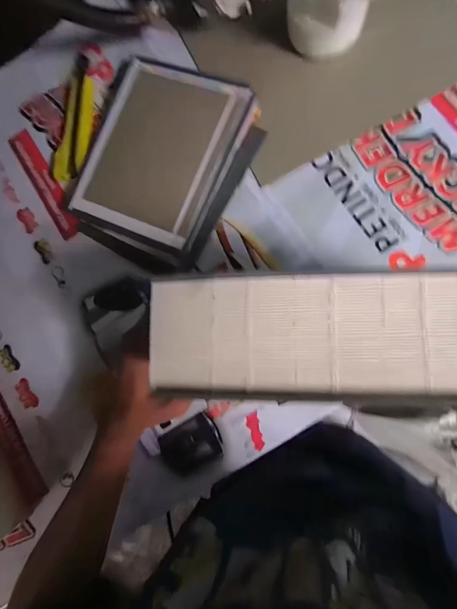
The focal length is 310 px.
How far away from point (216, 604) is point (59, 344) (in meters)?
0.312

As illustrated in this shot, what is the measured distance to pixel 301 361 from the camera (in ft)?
0.635

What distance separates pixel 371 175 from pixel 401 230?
0.232 feet

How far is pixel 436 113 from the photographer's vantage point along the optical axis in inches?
13.71

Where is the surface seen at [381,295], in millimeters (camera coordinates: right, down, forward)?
(92, -5, 189)

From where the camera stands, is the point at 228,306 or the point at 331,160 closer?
the point at 228,306

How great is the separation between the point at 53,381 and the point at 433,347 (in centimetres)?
39.7

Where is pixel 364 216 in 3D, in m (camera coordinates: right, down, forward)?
(0.152, -0.098, 0.350)

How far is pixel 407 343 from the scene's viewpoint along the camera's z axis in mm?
184

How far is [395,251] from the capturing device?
1.120 ft

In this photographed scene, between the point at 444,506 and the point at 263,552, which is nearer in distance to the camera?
the point at 263,552

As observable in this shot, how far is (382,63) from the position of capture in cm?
37.8

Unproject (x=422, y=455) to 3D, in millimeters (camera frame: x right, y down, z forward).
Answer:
(282, 219, 456)

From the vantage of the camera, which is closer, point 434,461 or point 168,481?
point 168,481

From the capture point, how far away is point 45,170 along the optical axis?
1.342 feet

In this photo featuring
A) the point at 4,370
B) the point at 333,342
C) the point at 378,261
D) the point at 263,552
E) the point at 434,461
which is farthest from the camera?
the point at 434,461

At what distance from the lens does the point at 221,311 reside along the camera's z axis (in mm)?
204

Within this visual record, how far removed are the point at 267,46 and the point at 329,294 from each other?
37.9 centimetres

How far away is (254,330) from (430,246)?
0.837 ft

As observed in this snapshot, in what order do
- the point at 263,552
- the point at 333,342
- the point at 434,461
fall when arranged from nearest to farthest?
the point at 333,342
the point at 263,552
the point at 434,461

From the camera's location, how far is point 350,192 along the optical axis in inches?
13.94

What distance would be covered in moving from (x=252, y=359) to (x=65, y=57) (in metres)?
0.560

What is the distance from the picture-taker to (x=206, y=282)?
0.206 m
